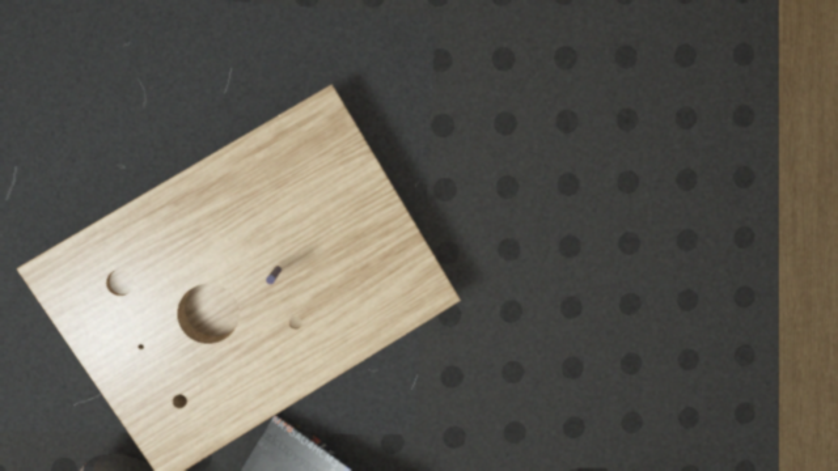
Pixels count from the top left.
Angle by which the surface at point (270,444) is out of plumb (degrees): 69°
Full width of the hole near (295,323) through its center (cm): 0.8 centimeters
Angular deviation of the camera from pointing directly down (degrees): 8°
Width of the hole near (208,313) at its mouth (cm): 3.7 centimeters
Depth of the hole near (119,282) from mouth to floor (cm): 0.7 centimeters
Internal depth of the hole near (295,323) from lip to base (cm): 0.4 centimeters
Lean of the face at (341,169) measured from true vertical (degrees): 90°
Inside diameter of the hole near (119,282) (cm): 1.6 centimeters
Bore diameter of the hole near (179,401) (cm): 0.9 centimeters
